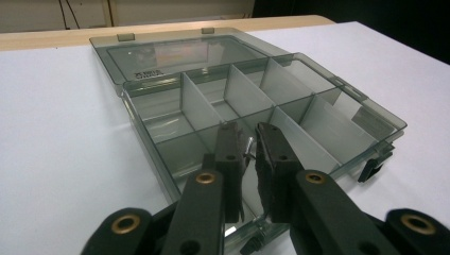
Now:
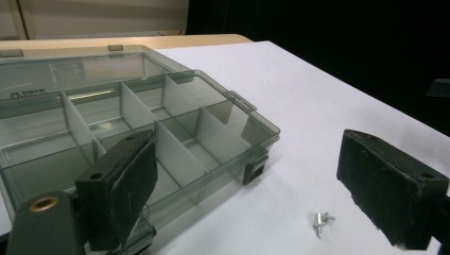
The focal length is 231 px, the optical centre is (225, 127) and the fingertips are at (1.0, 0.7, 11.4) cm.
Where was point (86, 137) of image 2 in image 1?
[210, 118]
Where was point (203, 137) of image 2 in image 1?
[310, 125]
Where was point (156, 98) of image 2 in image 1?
[256, 81]
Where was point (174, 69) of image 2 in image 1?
[268, 52]
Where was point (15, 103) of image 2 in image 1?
[145, 83]
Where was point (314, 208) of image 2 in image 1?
[446, 218]
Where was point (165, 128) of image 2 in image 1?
[284, 114]
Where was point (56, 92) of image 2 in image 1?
[177, 73]
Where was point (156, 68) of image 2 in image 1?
[249, 51]
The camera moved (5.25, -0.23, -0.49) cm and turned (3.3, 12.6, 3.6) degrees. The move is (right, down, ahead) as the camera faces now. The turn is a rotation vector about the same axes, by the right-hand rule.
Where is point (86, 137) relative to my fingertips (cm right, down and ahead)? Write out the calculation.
Match in image 1: (210, 118)
Lens distortion: small
With the camera's turn undone = (210, 118) rotated by (-3.3, -12.6, -3.6) degrees = (157, 134)
Parallax in x = 157 − 86 = 71 px
Pixels from centre = 157 − 225 = -68 px
Depth = (focal length × move right − pixels from centre × move ahead) / parallax = (231 × 5.25 − (-68) × (-0.49)) / 71 = (1212.75 − 33.32) / 71 = 1179.43 / 71 = 16.6 cm
Right of the camera = (x − centre x) × depth / focal length = (86 − 225) × 16.6 / 231 = -10.0 cm
Down from the camera = (y − centre y) × depth / focal length = (137 − 127) × 16.6 / 231 = 0.7 cm
Offset = (right, down, depth) − fingertips = (-10.0, 0.7, 16.6) − (1.0, 0.7, 11.4) = (-11.0, 0.0, 5.2) cm
Between the fingers? no
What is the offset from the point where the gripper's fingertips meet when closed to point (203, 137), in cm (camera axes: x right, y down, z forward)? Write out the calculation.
Match in image 1: (310, 125)
Lens distortion: small
With the camera's turn undone = (310, 125) rotated by (-3.3, -12.6, -3.6) degrees = (256, 135)
Parallax in x = 256 − 203 = 53 px
Pixels from centre = 256 − 225 = 31 px
Depth = (focal length × move right − pixels from centre × move ahead) / parallax = (231 × 5.25 − 31 × (-0.49)) / 53 = (1212.75 − (-15.19)) / 53 = 1227.94 / 53 = 23.2 cm
Right of the camera = (x − centre x) × depth / focal length = (203 − 225) × 23.2 / 231 = -2.2 cm
Down from the camera = (y − centre y) × depth / focal length = (137 − 127) × 23.2 / 231 = 1.0 cm
Offset = (right, down, depth) − fingertips = (-2.2, 1.0, 23.2) − (1.0, 0.7, 11.4) = (-3.2, 0.3, 11.8) cm
Between the fingers? no
